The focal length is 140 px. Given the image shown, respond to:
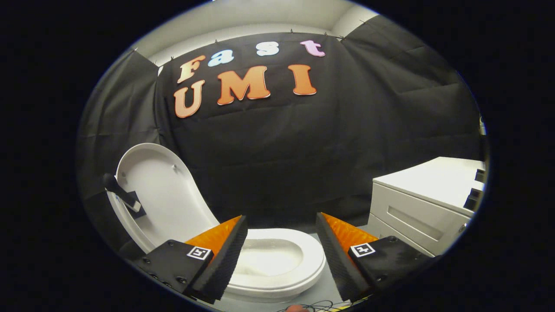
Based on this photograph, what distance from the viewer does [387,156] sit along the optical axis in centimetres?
101.1

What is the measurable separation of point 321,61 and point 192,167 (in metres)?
1.58

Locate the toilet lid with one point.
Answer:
[162,195]

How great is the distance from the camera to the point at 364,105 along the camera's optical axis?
945 mm

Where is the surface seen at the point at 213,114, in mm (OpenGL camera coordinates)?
(-540, 406, -970)

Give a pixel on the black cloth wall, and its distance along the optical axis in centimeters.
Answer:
[277, 151], 104.5 centimeters

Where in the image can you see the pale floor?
(321,293)

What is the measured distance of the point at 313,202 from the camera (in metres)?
1.14

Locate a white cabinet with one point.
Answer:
(427, 203)

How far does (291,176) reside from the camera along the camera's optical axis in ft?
3.56

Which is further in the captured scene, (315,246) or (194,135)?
(194,135)

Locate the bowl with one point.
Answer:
[270, 258]

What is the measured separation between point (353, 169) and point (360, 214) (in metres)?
0.60

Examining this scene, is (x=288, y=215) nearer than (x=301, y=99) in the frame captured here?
No

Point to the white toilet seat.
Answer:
[299,271]

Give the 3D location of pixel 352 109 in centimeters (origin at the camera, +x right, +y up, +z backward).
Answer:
(57.6, 45.5, -96.9)

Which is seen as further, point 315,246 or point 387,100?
point 387,100

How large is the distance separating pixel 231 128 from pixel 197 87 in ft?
1.92

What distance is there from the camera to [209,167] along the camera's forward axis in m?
1.06

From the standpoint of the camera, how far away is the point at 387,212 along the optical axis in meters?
0.30

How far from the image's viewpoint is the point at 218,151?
1.04 meters

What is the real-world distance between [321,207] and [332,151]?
0.59 m

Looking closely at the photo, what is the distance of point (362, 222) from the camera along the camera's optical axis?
118.8 centimetres
